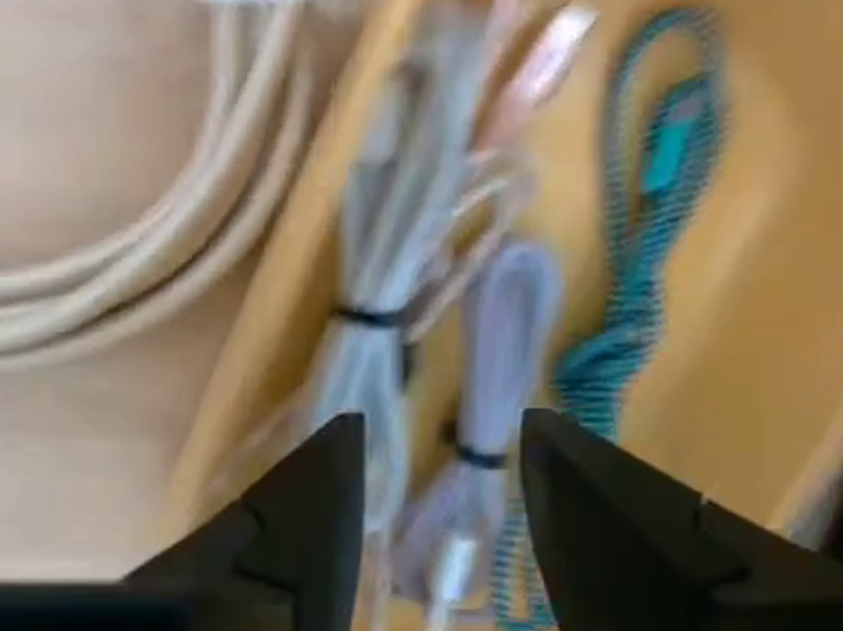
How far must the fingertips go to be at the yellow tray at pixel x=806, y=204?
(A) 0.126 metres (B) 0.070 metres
A
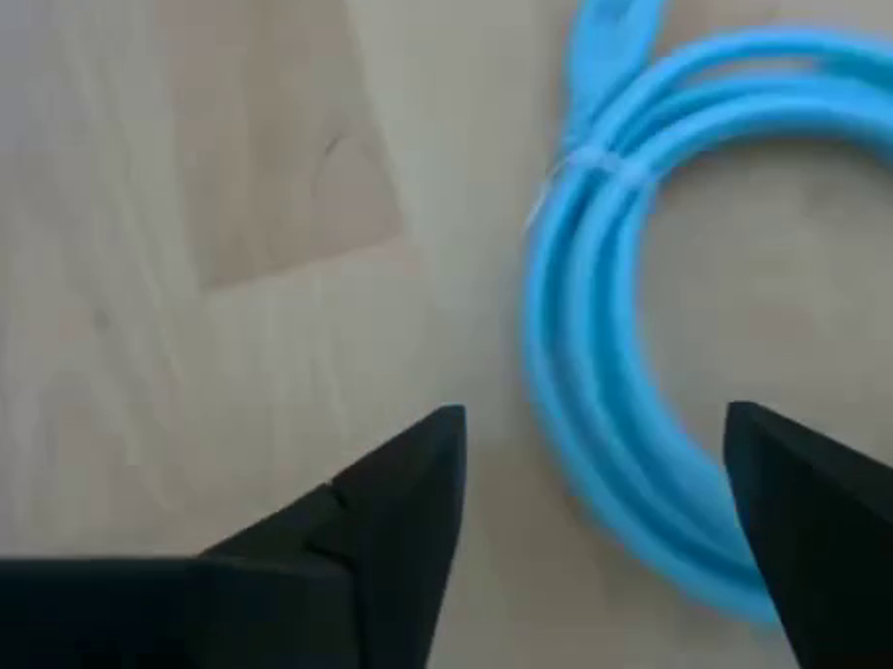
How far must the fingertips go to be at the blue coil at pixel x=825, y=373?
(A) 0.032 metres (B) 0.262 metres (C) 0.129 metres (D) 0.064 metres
D
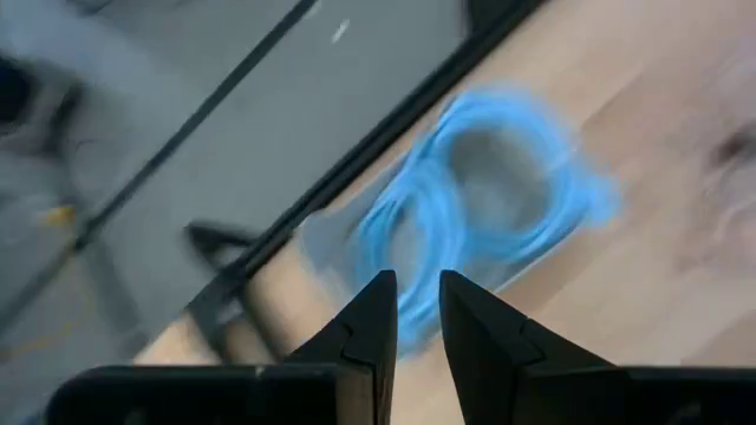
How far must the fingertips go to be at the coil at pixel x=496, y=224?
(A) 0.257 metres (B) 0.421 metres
A
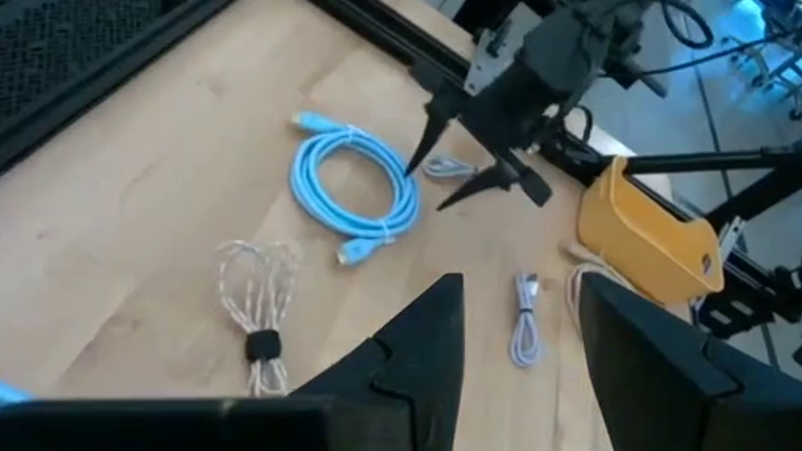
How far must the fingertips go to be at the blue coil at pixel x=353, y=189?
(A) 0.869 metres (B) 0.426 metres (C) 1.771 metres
B
